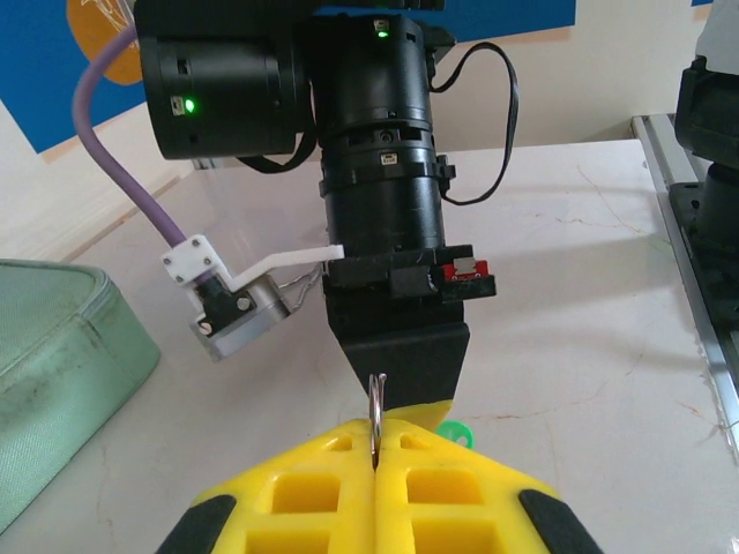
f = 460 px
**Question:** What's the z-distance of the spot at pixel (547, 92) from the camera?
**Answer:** The camera is 62.4 centimetres from the spot at pixel (547, 92).

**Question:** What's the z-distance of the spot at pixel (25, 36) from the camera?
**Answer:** The camera is 59.3 centimetres from the spot at pixel (25, 36).

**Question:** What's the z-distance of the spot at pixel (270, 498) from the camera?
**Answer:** The camera is 6.8 centimetres from the spot at pixel (270, 498).

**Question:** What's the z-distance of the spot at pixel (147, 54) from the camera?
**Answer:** The camera is 16.6 centimetres from the spot at pixel (147, 54).

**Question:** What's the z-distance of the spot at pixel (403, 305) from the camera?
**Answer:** The camera is 19.8 centimetres from the spot at pixel (403, 305).

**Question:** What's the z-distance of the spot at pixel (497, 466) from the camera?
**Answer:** The camera is 7.2 centimetres from the spot at pixel (497, 466).

